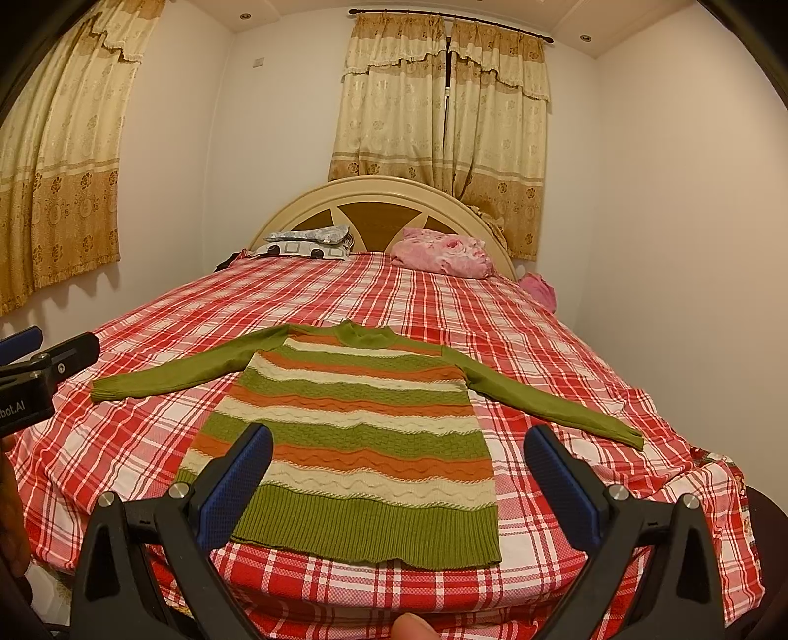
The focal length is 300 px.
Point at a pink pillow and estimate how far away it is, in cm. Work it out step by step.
Position in the image: (425, 249)
Opposite edges: (394, 245), (492, 261)
Span in the image = √((492 - 394)² + (261 - 245)²) = 99 px
Actual span ≈ 56.7 cm
Depth = focal length · actual span / span in the image = 300 · 56.7 / 99 = 171.8 cm
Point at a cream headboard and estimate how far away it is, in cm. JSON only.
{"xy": [376, 205], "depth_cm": 187.3}
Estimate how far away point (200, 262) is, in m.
2.061
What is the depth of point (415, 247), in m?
1.653
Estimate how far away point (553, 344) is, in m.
0.807
